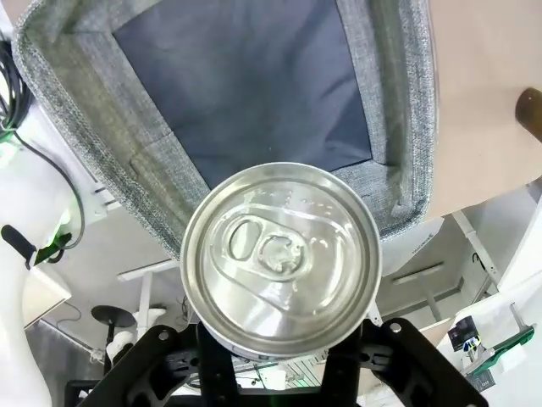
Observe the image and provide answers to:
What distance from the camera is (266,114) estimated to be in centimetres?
25.1

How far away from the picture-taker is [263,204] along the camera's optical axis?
0.099 meters

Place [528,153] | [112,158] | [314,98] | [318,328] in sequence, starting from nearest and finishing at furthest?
[318,328] → [112,158] → [314,98] → [528,153]

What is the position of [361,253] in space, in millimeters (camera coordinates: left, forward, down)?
(-28, 94, 14)

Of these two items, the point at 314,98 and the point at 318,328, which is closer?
the point at 318,328

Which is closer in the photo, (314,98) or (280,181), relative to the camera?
(280,181)

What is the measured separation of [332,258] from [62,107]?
174mm

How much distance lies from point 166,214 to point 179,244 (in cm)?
2.7

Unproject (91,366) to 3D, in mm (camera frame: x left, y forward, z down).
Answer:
(1595, 2140, 1389)

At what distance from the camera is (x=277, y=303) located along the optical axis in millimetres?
90

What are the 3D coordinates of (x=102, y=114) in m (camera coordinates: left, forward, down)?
(0.129, 0.203, -0.072)

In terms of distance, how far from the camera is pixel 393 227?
27.0cm

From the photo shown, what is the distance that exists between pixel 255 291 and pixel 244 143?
0.646 feet

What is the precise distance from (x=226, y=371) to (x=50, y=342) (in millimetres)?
2763

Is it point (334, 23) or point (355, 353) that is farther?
point (334, 23)

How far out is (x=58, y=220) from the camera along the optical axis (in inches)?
15.53

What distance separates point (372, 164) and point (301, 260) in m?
0.225

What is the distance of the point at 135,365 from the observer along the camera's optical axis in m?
0.083

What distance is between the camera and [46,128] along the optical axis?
34.5 centimetres

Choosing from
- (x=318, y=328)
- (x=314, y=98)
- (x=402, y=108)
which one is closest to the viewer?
(x=318, y=328)

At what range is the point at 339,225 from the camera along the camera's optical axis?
0.316 ft

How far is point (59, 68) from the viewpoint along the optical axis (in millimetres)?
150

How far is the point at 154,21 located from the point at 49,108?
9.8 centimetres
